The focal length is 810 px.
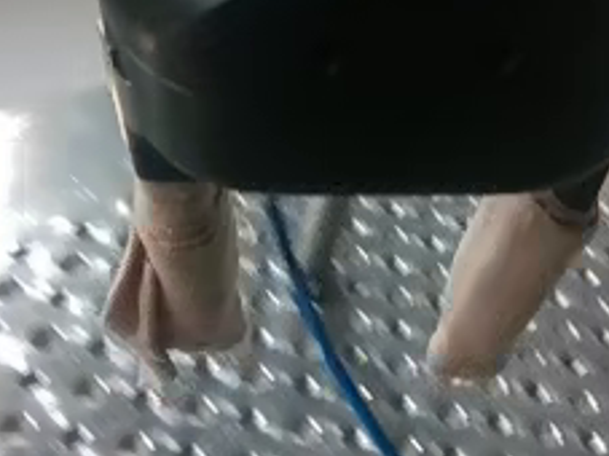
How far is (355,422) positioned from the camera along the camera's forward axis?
0.221 m

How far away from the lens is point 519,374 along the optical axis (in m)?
0.248

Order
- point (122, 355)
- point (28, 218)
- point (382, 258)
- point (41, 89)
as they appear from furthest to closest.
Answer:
point (41, 89) → point (382, 258) → point (28, 218) → point (122, 355)

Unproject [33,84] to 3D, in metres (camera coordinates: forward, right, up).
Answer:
(0.298, -0.098, 0.052)

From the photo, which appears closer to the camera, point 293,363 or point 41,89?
point 293,363

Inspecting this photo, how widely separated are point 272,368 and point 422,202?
10.1cm

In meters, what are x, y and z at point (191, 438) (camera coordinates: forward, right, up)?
(0.206, -0.029, -0.054)

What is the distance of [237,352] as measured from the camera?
0.229 m

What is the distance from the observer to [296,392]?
0.224 m

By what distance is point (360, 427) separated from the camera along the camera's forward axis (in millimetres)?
220

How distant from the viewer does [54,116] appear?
11.30 inches

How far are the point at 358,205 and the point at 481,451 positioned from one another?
10.1cm

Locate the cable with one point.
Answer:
[355,395]

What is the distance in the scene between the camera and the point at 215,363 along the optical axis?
0.225 m

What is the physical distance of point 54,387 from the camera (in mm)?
208

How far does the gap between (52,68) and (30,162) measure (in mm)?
55
